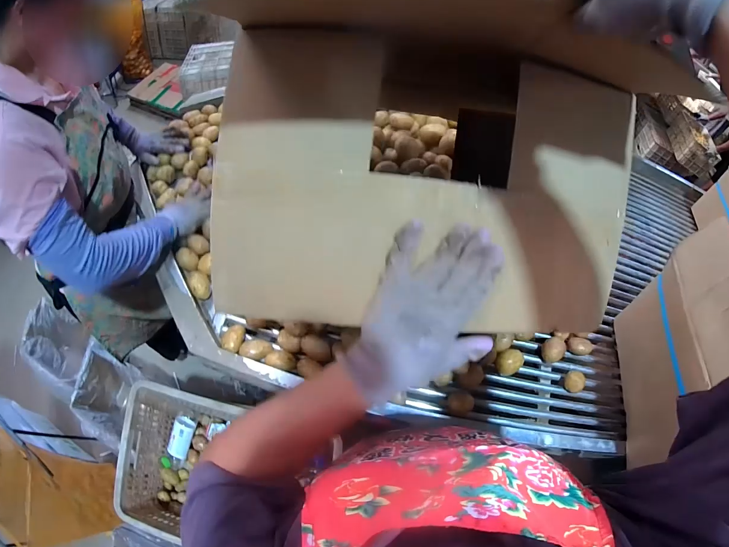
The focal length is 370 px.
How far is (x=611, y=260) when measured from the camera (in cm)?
33.1

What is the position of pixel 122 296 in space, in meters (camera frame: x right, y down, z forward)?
(-0.525, 0.047, 0.666)

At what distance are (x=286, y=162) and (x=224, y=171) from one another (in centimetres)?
6.0

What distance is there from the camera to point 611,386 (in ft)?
2.10

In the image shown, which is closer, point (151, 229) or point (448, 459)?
point (448, 459)

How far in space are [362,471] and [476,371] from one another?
1.380ft

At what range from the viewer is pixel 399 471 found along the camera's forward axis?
267mm

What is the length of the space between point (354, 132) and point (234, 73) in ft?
0.42

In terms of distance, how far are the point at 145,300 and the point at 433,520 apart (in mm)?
804

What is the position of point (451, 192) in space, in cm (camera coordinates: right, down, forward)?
(7.8, -7.5, 32.7)

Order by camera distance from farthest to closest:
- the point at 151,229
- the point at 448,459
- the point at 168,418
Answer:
the point at 168,418, the point at 151,229, the point at 448,459

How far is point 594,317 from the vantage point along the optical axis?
1.151 feet

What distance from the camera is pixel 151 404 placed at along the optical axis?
0.80 meters

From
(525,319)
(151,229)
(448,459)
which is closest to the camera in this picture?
(448,459)

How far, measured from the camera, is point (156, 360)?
1298 mm

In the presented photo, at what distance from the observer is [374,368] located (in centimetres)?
30.5

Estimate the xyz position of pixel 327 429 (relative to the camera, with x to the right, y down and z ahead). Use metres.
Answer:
(-0.034, 0.129, 0.289)

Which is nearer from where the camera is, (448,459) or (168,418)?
(448,459)

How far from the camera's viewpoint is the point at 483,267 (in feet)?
1.06

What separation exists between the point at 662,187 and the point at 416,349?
4.185ft

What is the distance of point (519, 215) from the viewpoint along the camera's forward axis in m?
0.34

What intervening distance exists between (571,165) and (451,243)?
0.15 metres
